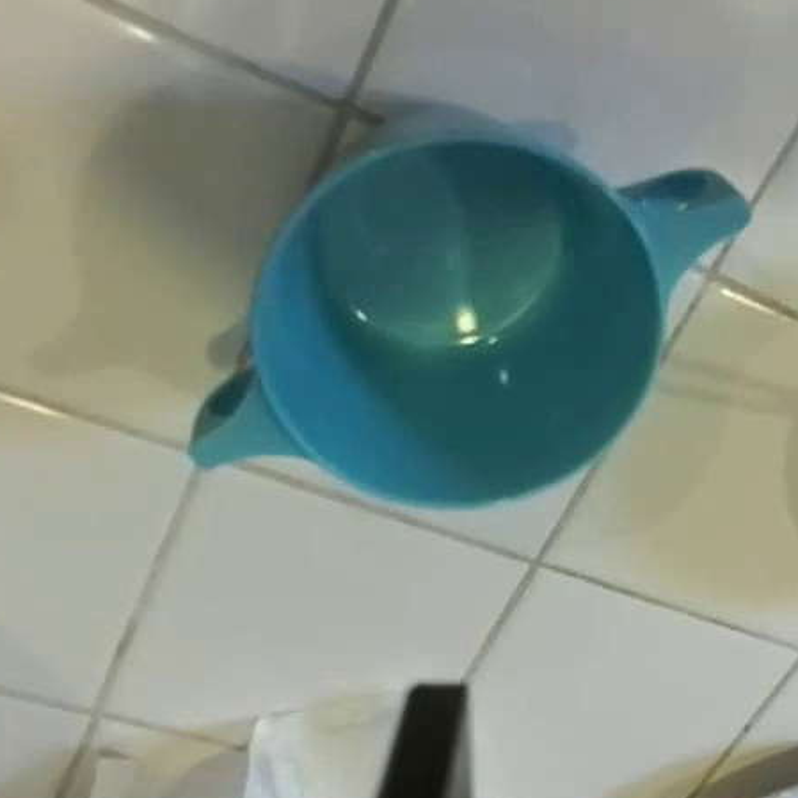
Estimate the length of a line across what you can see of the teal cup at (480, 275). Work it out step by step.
Actual span ~ 9.7 cm
Edges: (430, 505), (512, 134)
Apparent span = sqrt((512 - 430)**2 + (505 - 134)**2) = 380 px
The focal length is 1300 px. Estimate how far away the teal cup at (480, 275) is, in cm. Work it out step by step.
Depth = focal length * actual span / apparent span = 1300 * 9.7 / 380 = 33.2 cm
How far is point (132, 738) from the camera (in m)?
0.447
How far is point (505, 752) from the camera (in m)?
0.481
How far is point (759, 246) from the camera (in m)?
0.372
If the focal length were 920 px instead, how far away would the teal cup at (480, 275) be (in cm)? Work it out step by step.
Depth = focal length * actual span / apparent span = 920 * 9.7 / 380 = 23.5 cm
